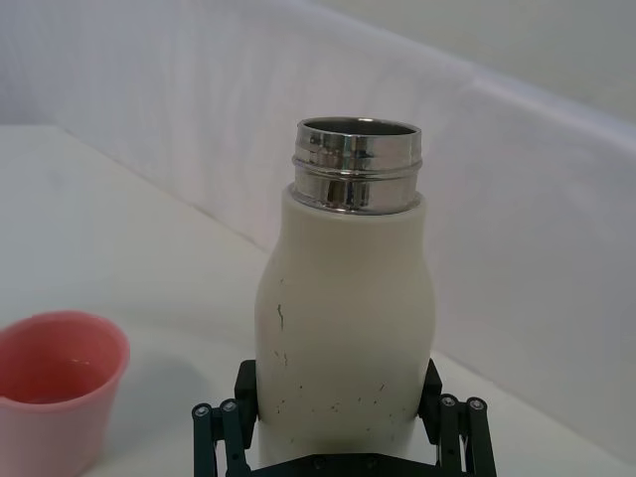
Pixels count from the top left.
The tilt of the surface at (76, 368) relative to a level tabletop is 77 deg.
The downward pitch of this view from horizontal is 25 deg.
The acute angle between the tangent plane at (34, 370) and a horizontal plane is 78 deg.
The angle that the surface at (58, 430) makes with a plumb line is 7 deg.
